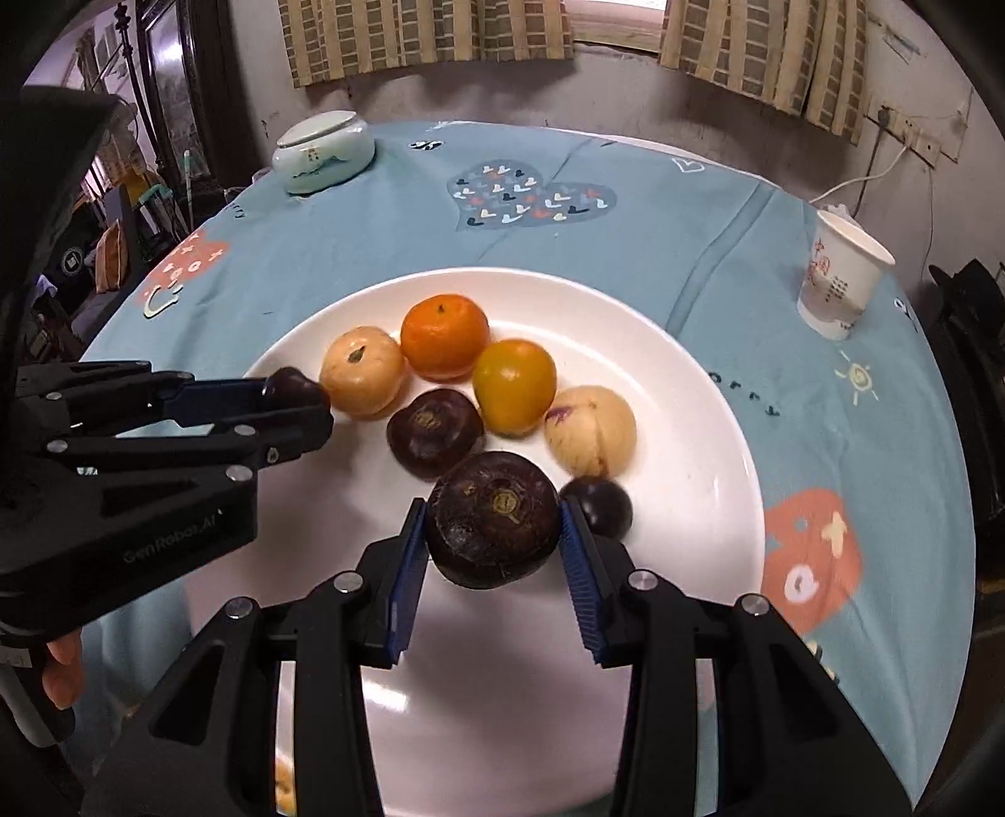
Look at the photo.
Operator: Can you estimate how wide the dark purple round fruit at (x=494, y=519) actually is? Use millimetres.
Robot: 40mm.
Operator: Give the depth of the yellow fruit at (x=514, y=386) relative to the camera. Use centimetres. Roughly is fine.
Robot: 16cm.
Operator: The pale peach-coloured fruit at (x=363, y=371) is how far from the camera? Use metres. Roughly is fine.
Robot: 0.17m.
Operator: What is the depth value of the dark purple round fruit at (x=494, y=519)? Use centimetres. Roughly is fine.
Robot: 10cm.
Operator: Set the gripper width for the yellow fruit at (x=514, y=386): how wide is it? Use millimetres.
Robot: 36mm.
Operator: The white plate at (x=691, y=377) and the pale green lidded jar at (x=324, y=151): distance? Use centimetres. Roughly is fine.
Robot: 45cm.
